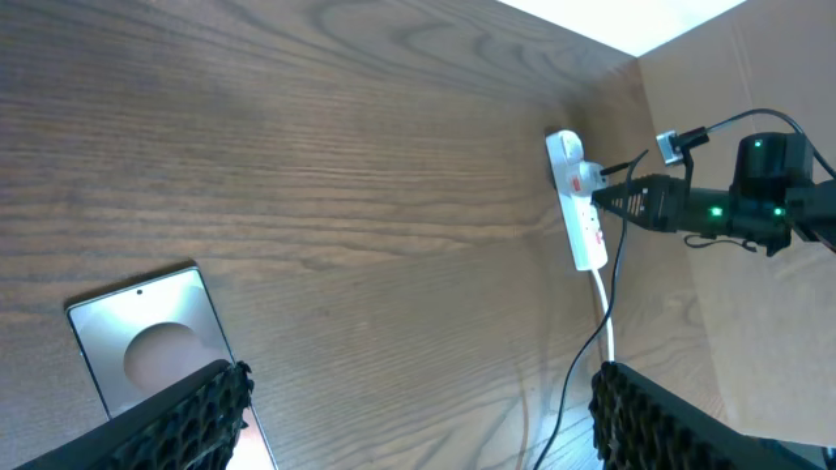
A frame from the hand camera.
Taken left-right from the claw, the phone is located 7 in left.
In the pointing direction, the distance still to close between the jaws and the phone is 6 in.
